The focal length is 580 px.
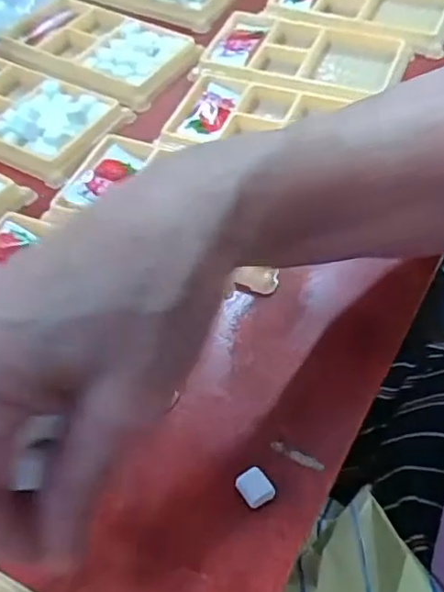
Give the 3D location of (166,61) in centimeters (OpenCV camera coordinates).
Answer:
(-3.7, -15.6, 41.7)

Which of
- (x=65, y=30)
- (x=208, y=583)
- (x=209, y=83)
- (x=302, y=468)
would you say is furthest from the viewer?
(x=65, y=30)

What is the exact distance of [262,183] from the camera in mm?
174

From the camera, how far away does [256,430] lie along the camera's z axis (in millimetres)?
252

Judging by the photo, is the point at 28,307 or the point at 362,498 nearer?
the point at 28,307

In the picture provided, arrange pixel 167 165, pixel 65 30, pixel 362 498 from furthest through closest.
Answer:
pixel 65 30
pixel 362 498
pixel 167 165

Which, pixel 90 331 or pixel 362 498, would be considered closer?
pixel 90 331

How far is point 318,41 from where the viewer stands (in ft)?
1.406

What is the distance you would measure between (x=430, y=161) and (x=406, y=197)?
1.5cm

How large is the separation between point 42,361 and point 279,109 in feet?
0.975

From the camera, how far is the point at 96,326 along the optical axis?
0.488ft

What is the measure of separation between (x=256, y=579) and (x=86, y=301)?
0.135 metres

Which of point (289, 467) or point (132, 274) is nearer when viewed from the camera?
point (132, 274)

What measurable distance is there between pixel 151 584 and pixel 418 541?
0.673ft

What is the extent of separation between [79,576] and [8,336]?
0.124 metres

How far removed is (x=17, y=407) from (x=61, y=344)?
0.064ft

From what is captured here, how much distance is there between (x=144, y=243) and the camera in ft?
0.521

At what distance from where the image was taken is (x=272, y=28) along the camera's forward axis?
1.454 feet

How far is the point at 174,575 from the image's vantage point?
0.216m

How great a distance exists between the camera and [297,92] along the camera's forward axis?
38.9cm

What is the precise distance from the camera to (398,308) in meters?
0.293

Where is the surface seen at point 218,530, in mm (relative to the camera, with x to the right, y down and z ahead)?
(-1, 95, 227)

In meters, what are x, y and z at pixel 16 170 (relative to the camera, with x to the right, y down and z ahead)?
(-0.127, -0.076, 0.373)
